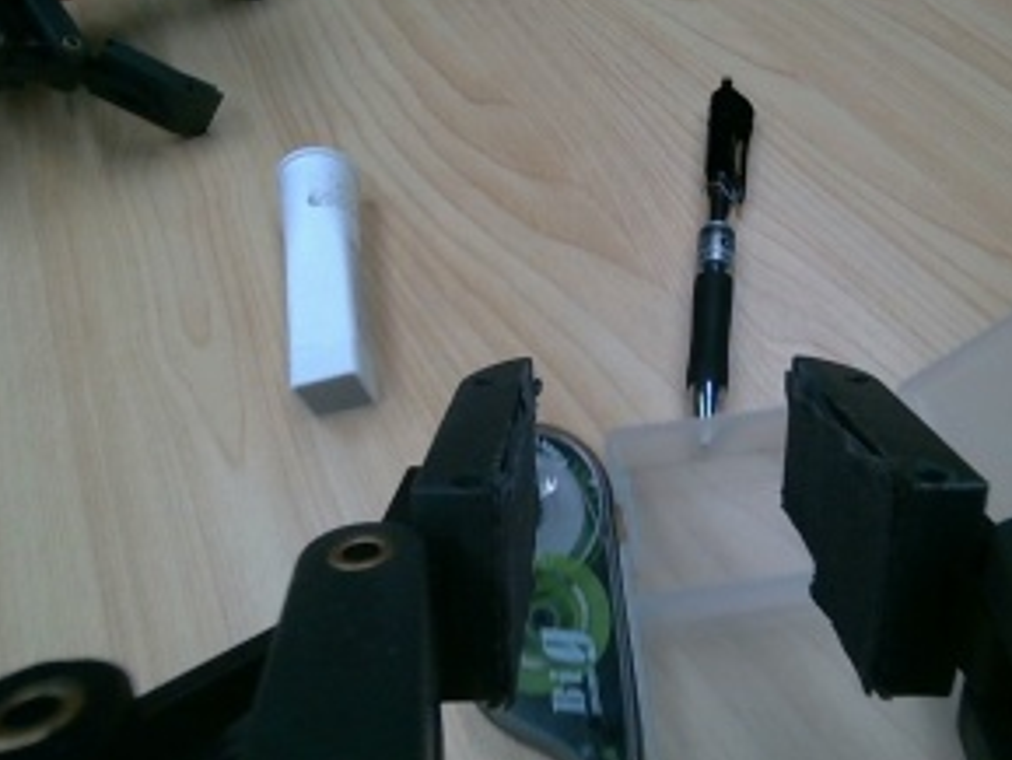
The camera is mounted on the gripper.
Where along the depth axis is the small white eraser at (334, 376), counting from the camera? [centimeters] ~20 centimeters.
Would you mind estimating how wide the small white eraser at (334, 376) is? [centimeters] ~2 centimeters.
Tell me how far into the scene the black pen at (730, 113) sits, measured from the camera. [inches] ~11 inches.
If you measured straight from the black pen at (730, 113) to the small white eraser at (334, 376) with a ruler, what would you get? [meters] ~0.16 meters.
